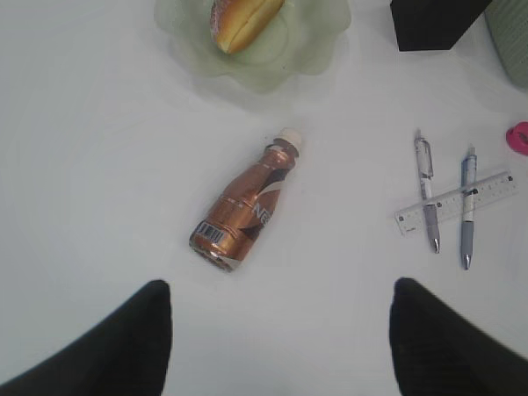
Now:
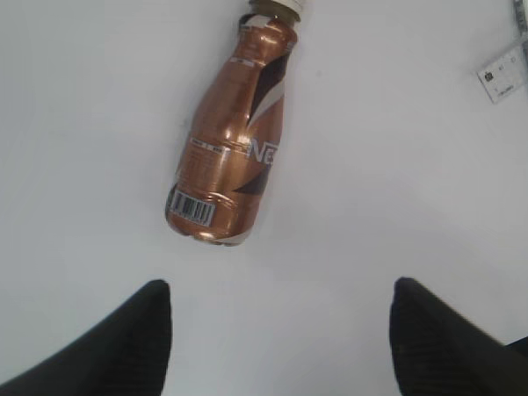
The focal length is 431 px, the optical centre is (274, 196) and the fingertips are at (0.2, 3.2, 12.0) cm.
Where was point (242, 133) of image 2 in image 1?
[253, 197]
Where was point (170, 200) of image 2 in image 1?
[197, 229]
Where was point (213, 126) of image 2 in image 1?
[238, 191]
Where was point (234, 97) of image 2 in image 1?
[254, 180]
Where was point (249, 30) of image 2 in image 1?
[270, 151]
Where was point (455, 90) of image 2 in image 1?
[381, 222]
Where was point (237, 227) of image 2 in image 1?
[234, 253]
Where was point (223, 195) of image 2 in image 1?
[232, 228]
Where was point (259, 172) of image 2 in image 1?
[256, 225]
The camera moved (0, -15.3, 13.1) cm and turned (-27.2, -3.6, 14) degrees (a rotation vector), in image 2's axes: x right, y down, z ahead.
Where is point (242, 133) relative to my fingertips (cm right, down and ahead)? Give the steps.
In image 1: (253, 197)
Lens distortion: small
Corrected for the turn = (253, 197) rotated by (27.2, 3.6, -14) degrees = (253, -19)
Disparity in y = -19 − 133 = -152 px
Pixels from centre = -19 − 196 = -215 px
Depth = (focal length × move down − pixels from centre × move ahead) / disparity = (431 × (-15.3) − (-215) × 13.1) / (-152) = (-6594.3 − (-2816.5)) / (-152) = -3777.8 / (-152) = 24.9 cm
Right of the camera = (x − centre x) × depth / focal length = (242 − 274) × 24.9 / 431 = -1.8 cm
Down from the camera = (y − centre y) × depth / focal length = (133 − 196) × 24.9 / 431 = -3.6 cm
From the fingertips = (right, down, depth) − fingertips = (-1.8, -3.6, 24.9) − (0.2, 3.2, 12.0) = (-2.0, -6.8, 12.9) cm
Between the fingers? no
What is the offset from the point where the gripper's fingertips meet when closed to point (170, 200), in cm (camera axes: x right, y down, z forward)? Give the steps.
In image 1: (197, 229)
Lens distortion: small
Corrected for the turn = (197, 229) rotated by (27.2, 3.6, -14) degrees = (205, 34)
Disparity in y = 34 − 200 = -166 px
Pixels from centre = 34 − 196 = -162 px
Depth = (focal length × move down − pixels from centre × move ahead) / disparity = (431 × (-15.3) − (-162) × 13.1) / (-166) = (-6594.3 − (-2122.2)) / (-166) = -4472.1 / (-166) = 26.9 cm
Right of the camera = (x − centre x) × depth / focal length = (170 − 274) × 26.9 / 431 = -6.5 cm
Down from the camera = (y − centre y) × depth / focal length = (200 − 196) × 26.9 / 431 = 0.2 cm
From the fingertips = (right, down, depth) − fingertips = (-6.5, 0.2, 26.9) − (0.2, 3.2, 12.0) = (-6.7, -3.0, 14.9) cm
Between the fingers? no
